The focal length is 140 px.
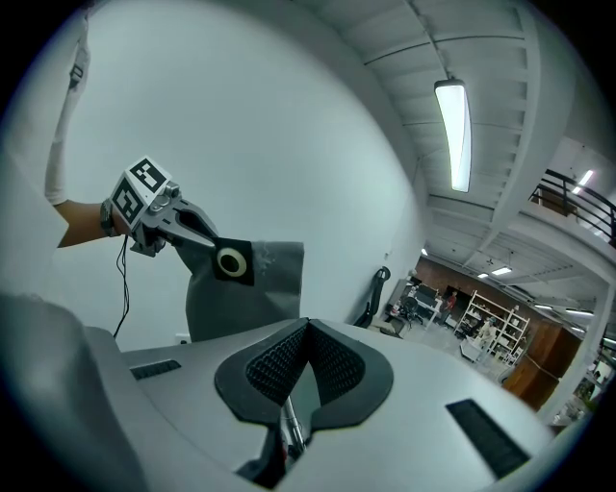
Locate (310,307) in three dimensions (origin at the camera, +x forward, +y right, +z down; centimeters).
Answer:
(108.3, 0.8, 46.5)

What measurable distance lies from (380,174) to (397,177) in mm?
319

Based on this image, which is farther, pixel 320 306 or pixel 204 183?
pixel 320 306

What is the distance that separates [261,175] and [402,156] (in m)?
1.398

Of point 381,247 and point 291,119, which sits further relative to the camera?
point 381,247

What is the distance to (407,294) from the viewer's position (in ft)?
8.349

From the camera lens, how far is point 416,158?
1328 mm

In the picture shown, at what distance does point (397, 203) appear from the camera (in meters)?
1.324

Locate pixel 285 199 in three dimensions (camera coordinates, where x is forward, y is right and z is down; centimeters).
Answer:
(68.3, -11.7, -23.6)

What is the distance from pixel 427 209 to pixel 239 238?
2.893 metres

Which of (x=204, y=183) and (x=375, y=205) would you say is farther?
(x=375, y=205)

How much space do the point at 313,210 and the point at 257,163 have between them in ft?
1.246

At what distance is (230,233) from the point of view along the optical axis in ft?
1.947

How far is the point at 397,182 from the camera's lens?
48.00 inches

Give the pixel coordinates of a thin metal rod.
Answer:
(292, 421)

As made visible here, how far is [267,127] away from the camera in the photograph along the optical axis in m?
0.510

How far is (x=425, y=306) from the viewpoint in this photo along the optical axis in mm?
3810

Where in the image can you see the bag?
(247,293)

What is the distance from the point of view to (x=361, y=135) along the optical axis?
0.797 meters
